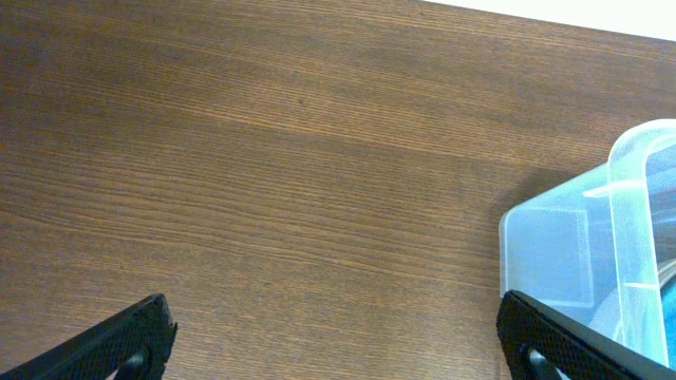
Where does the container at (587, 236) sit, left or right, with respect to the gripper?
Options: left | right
right
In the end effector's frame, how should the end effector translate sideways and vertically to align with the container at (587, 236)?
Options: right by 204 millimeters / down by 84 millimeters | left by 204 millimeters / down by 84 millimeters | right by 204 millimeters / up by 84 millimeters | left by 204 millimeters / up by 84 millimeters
right by 204 millimeters / down by 84 millimeters
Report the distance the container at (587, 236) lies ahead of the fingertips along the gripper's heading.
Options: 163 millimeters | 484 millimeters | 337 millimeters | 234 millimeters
163 millimeters
